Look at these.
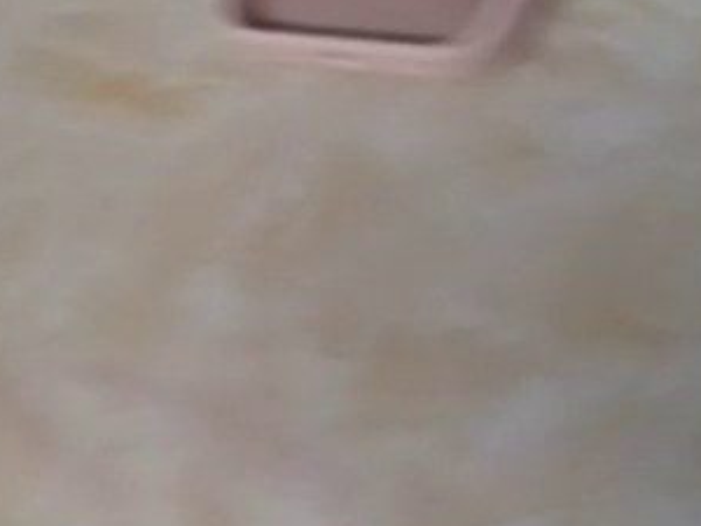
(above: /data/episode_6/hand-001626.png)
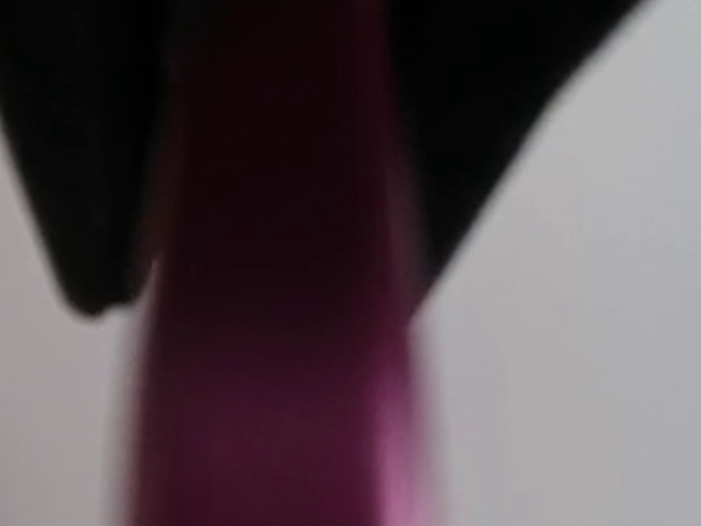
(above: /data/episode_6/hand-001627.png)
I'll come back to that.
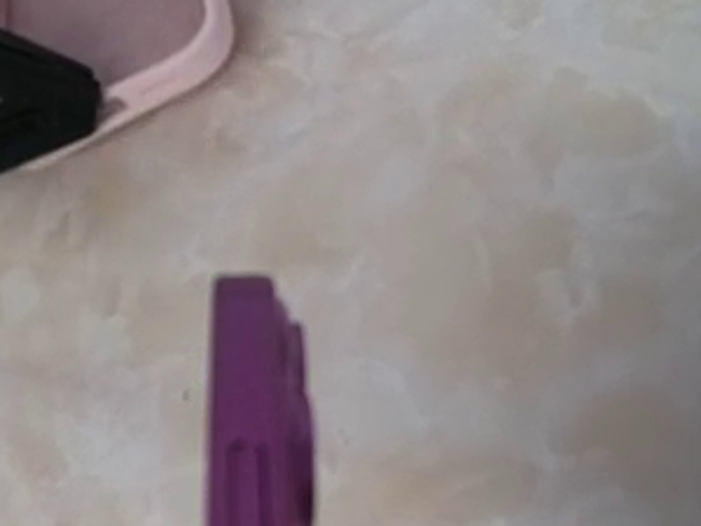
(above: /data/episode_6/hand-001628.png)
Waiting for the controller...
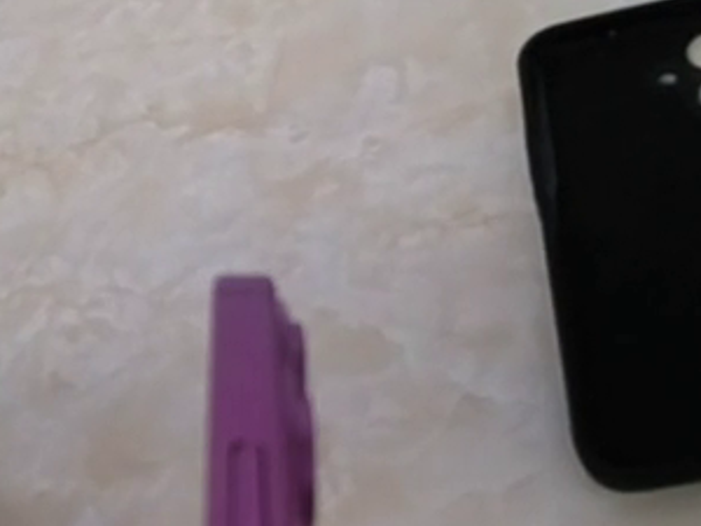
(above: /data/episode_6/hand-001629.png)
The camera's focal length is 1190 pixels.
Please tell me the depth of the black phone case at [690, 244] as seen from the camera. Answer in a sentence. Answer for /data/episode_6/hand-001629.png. It's 32.4 cm away.
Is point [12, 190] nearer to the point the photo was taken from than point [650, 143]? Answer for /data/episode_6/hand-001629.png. no
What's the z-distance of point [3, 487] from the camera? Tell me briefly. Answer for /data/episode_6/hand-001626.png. Approximately 26.6 cm.
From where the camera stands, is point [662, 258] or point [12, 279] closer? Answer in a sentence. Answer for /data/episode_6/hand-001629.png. Point [662, 258] is closer.
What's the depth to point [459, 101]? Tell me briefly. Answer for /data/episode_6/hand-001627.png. Estimated at 6.0 cm.
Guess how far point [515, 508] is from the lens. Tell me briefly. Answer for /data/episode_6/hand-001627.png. Maybe 66.4 cm.
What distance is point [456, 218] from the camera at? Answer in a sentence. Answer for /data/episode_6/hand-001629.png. I'd estimate 36.3 cm.
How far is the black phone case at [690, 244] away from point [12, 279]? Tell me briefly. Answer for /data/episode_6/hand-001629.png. About 23.0 cm, straight-line.
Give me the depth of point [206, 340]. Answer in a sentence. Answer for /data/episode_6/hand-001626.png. That's 25.4 cm.
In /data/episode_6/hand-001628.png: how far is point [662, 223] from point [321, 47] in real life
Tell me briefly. Just about 10.7 cm.
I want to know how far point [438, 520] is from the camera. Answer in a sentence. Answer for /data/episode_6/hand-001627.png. That's 65.8 cm.
